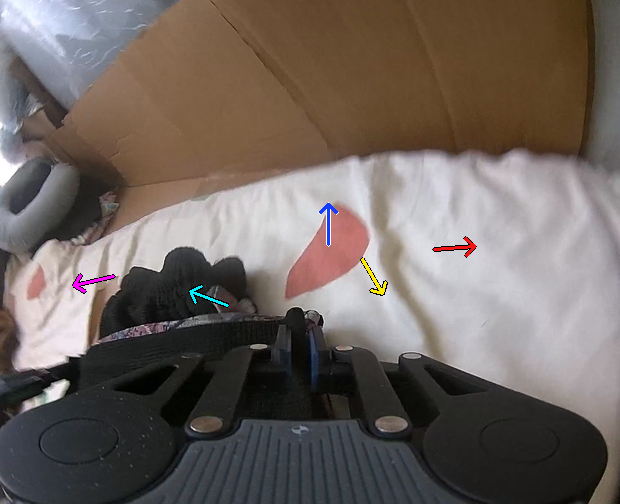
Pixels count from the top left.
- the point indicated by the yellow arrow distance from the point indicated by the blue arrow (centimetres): 9.3
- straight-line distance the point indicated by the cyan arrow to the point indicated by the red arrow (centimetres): 17.0
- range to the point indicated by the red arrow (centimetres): 16.5
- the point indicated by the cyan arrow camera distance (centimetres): 17.9
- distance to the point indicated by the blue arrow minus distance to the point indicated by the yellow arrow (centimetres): 6.3
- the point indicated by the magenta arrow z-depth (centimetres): 40.5
